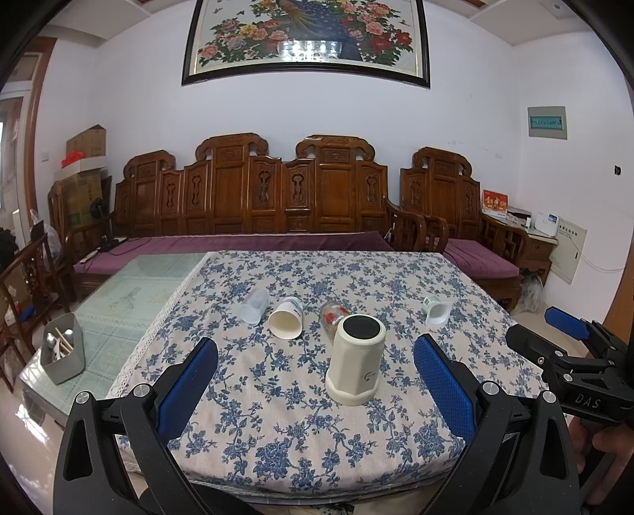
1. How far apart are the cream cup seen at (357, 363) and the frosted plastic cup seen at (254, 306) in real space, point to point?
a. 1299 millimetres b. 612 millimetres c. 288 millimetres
c
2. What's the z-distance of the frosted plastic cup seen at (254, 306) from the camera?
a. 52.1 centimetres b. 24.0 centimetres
a
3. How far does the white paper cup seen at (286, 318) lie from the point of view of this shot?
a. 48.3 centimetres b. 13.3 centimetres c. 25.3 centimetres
a
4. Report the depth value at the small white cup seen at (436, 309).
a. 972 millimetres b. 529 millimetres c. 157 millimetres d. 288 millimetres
b
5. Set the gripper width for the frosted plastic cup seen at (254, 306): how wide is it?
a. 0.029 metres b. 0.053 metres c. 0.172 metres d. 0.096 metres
b
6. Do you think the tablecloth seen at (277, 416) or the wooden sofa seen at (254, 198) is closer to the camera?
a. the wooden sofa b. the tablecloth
b
